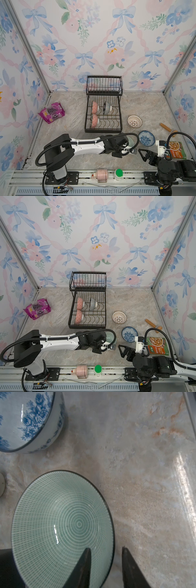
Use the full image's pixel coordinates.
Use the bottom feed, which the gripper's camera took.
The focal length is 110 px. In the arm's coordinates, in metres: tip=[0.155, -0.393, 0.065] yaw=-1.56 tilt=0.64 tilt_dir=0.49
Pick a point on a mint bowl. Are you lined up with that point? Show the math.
Mint bowl: pixel (62, 525)
Spot straight below the gripper: (107, 551)
Offset right in the image ≈ -0.077 m
Offset up in the image ≈ 0.009 m
Image right, in the arm's axes = (cos(yaw), sin(yaw)) = (cos(-1.56), sin(-1.56)) = (0.011, -1.000)
Image up, in the arm's axes = (-sin(yaw), cos(yaw)) = (1.000, 0.011)
Move = offset right × image right + offset up × image up = -0.077 × (0.011, -1.000) + 0.009 × (1.000, 0.011) = (0.008, 0.077) m
New position = tip + move = (0.155, -0.393) + (0.008, 0.077) = (0.163, -0.316) m
Distance to move = √(0.008² + 0.077²) = 0.077 m
Lined up (within 0.02 m)? 0.077 ≥ 0.02, so no
